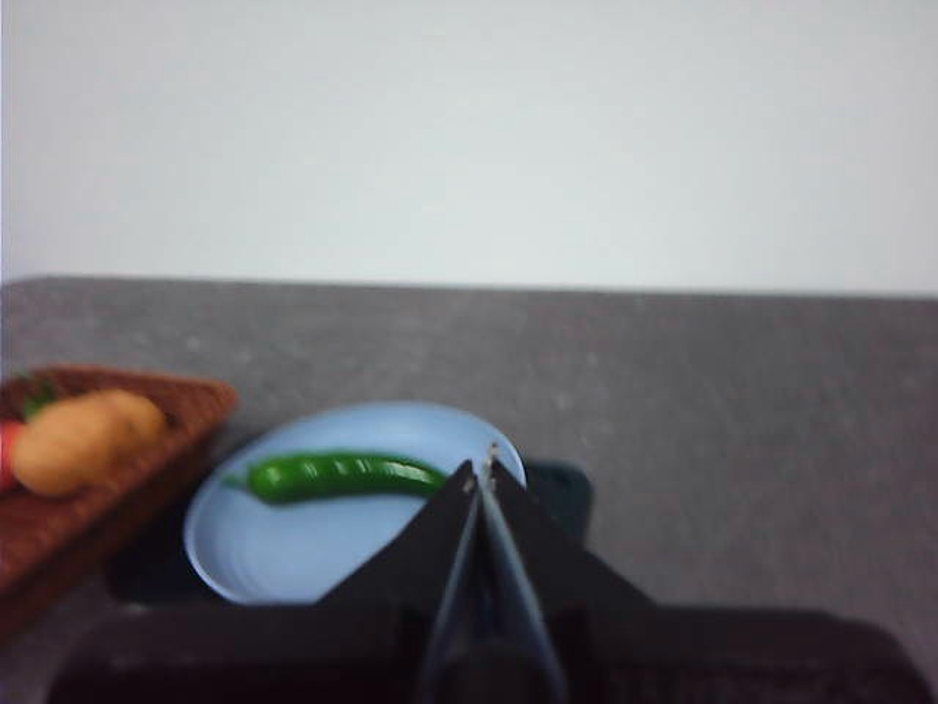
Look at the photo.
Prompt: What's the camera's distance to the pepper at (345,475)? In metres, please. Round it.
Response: about 0.42 metres

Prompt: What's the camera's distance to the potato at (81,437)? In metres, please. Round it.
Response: about 0.42 metres

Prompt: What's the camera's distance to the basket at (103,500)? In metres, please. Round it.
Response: about 0.36 metres

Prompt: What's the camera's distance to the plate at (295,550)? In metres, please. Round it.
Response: about 0.39 metres

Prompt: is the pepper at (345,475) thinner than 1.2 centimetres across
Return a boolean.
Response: false

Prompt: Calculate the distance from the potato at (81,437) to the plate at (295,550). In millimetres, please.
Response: about 158 millimetres

